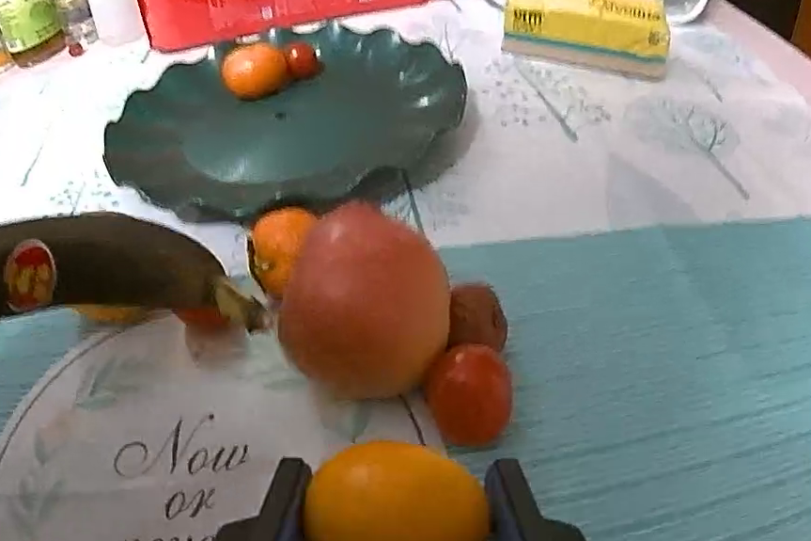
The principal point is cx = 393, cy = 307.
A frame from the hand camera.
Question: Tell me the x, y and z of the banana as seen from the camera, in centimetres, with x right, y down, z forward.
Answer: (-10.5, -2.0, 17.4)

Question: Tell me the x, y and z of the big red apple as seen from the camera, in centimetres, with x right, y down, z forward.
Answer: (-1.1, -0.9, 19.2)

